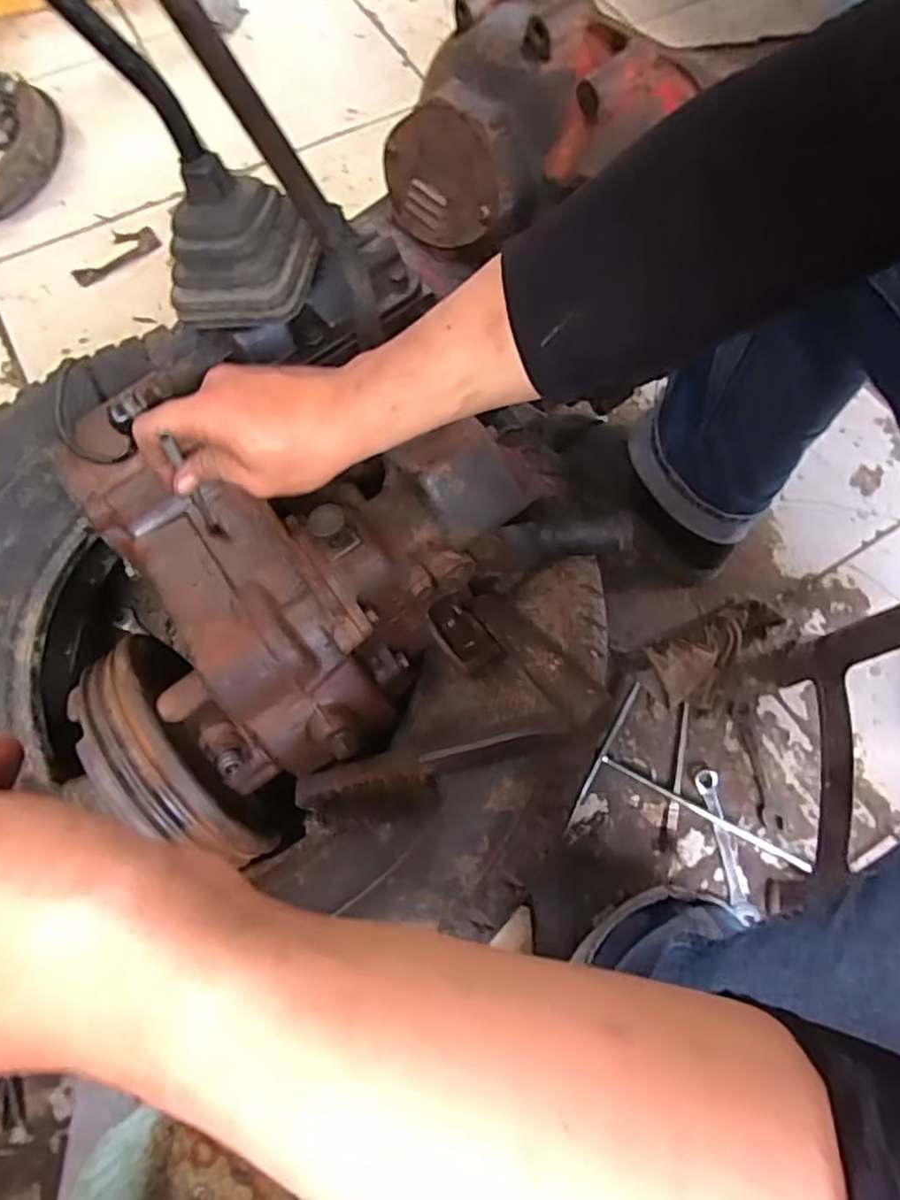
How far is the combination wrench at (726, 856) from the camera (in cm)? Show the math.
Opposite edges: (701, 770), (750, 926)
Physical size across the view ≈ 17.3 cm
Apparent size = √((750 - 701)² + (926 - 770)²) = 164 px
Focal length ≈ 660 px
Depth = focal length · physical size / apparent size = 660 · 17.3 / 164 = 69.6 cm
